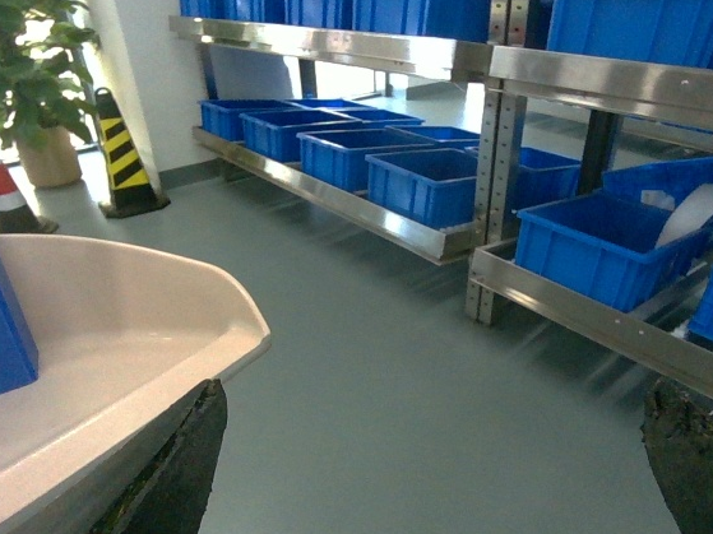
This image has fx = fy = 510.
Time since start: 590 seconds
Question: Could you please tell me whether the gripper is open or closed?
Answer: It is open.

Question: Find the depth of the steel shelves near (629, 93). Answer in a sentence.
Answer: I'd say 0.98 metres.

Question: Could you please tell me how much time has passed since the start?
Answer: 590 seconds have passed since the start.

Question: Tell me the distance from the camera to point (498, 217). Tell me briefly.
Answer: Roughly 1.56 metres.

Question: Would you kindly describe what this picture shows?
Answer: The picture shows an indoor space with a grey floor, metal shelving holding blue plastic bins, a pale rounded surface with a blue object on it, a potted plant, and two dark gripper fingers at the bottom edge.

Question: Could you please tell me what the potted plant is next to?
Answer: The potted plant is next to a black and yellow striped warning post.

